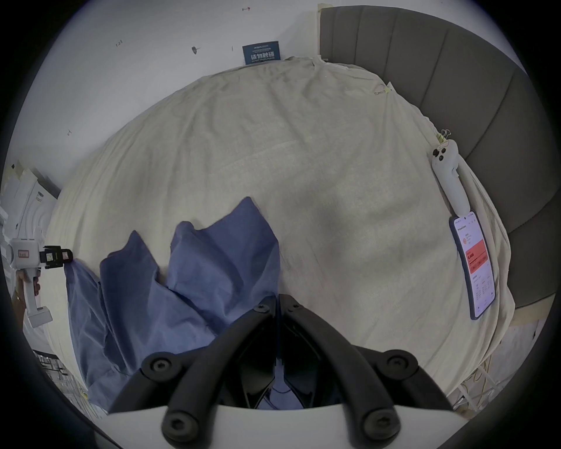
> Depth check: is pixel (307, 145) in front of pixel (208, 109) from the camera's point of view? (yes/no)
yes
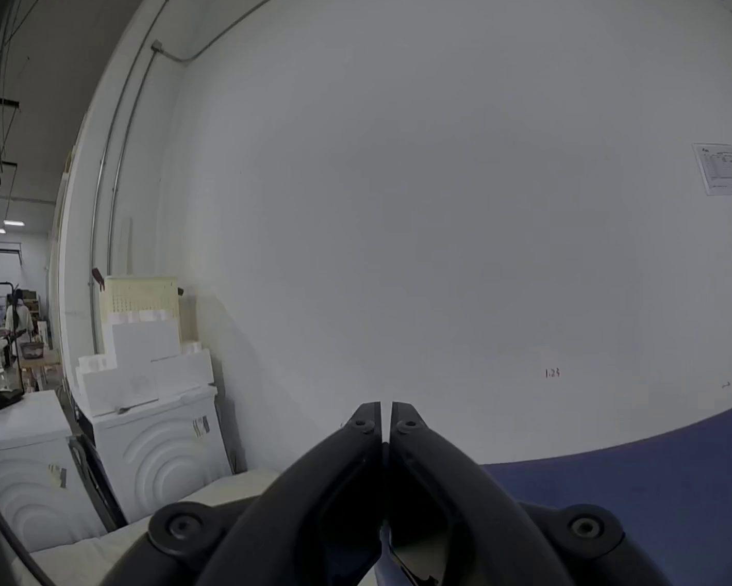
> Depth check: is pixel (214, 270) in front of pixel (526, 44) from the camera's point of view? (yes/no)
no
